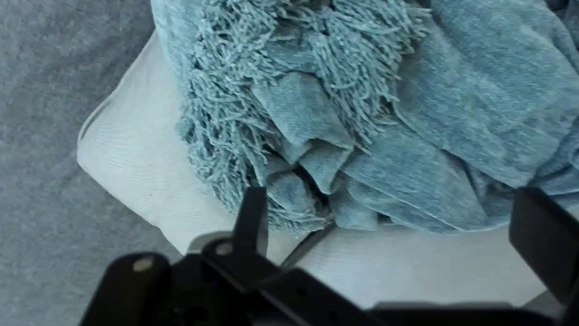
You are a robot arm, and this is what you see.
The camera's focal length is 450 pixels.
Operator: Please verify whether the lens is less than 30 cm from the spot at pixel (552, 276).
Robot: Yes
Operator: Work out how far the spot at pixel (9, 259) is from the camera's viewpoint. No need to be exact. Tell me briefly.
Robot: The spot at pixel (9, 259) has a depth from the camera of 95 cm.
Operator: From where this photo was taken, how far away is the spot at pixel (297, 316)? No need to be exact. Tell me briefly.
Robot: The distance between the lens and the spot at pixel (297, 316) is 9 cm.
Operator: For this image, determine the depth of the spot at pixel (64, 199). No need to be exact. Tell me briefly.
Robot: The spot at pixel (64, 199) sits 87 cm from the camera.
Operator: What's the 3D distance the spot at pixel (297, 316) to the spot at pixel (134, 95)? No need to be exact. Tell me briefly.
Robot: distance from the spot at pixel (297, 316) to the spot at pixel (134, 95) is roughly 60 cm
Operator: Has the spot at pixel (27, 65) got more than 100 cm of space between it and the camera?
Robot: No
